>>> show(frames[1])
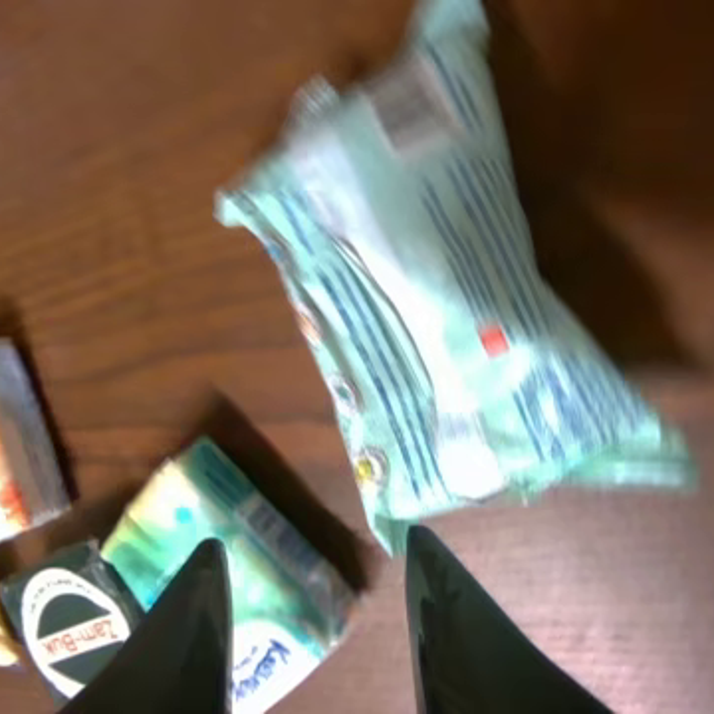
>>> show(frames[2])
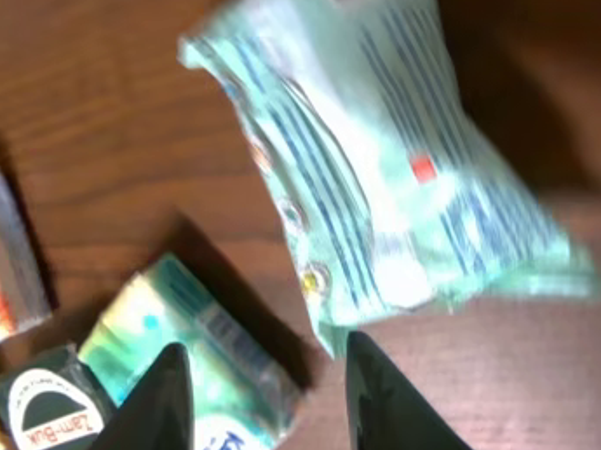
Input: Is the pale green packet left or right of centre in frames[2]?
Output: Right
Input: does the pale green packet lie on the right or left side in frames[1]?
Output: Right
